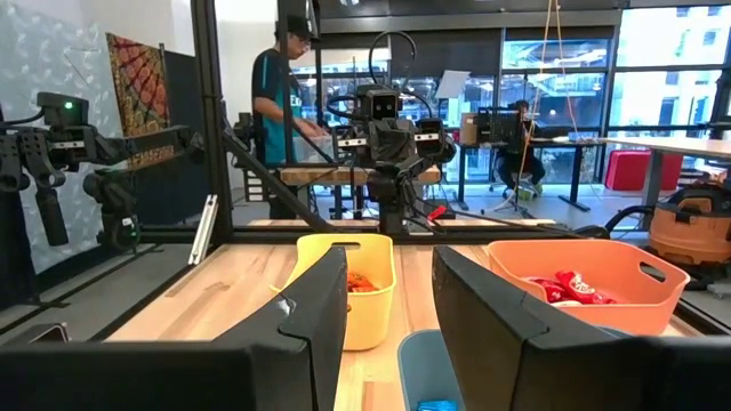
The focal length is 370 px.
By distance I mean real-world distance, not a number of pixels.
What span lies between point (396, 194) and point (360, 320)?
37.4 cm

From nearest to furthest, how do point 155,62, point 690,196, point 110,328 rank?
point 110,328
point 690,196
point 155,62

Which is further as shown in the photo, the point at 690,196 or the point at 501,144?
the point at 501,144

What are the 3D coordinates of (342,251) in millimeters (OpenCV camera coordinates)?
(-6, 13, 101)

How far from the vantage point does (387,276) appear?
0.510 metres

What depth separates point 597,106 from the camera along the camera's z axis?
388.0 cm

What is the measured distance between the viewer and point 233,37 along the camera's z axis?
3362 mm

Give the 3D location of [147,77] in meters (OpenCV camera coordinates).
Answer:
(-1.808, -1.062, 3.096)

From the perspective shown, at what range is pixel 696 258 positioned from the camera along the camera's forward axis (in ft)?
8.100

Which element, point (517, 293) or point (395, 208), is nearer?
point (517, 293)

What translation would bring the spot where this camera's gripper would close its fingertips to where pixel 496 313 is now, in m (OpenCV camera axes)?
(0.014, 0.002, -0.040)

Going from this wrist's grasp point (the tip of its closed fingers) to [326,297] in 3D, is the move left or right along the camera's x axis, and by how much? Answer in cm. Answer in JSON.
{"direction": "left", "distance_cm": 1.8}

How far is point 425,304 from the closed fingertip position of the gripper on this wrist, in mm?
441

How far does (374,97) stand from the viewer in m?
0.599

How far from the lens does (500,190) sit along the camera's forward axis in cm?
450.5

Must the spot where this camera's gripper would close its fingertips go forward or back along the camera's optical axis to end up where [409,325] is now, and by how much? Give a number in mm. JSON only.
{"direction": "forward", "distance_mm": 361}

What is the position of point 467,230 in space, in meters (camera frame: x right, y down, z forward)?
(0.224, 0.057, 0.802)

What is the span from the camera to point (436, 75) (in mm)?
3897

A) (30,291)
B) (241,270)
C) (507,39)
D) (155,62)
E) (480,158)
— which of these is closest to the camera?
(241,270)

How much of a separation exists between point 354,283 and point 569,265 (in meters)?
0.311

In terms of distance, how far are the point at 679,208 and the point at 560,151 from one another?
6.237 ft

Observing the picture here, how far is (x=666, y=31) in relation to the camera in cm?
365.3

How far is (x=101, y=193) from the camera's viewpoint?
0.794 m

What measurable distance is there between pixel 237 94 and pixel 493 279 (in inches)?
145.40

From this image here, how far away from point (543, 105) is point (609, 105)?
670mm

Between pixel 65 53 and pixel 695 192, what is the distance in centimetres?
438.3

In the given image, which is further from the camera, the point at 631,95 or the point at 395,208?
the point at 631,95
